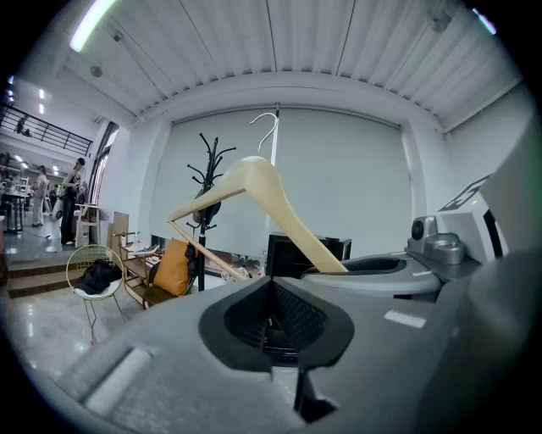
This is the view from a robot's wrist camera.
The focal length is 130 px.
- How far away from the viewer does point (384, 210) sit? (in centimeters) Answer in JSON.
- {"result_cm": 116.8}
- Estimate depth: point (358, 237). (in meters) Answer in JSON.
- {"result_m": 1.193}
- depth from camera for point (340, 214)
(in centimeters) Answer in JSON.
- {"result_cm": 122.9}
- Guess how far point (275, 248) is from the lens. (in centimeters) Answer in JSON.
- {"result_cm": 70.4}
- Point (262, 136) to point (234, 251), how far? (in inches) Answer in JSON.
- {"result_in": 53.0}
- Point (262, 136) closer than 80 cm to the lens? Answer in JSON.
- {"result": false}
